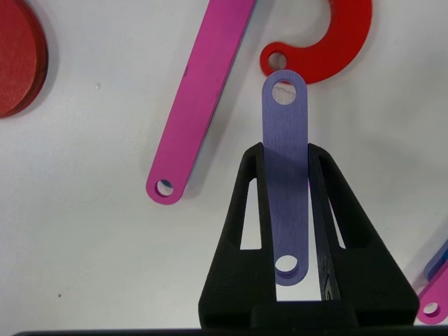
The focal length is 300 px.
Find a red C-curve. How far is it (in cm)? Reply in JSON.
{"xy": [330, 46], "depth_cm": 14.7}
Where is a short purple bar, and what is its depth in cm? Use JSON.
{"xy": [285, 186], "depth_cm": 12.3}
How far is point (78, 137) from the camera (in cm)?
16.3
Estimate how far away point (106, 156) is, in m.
0.17
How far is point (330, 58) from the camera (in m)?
0.15
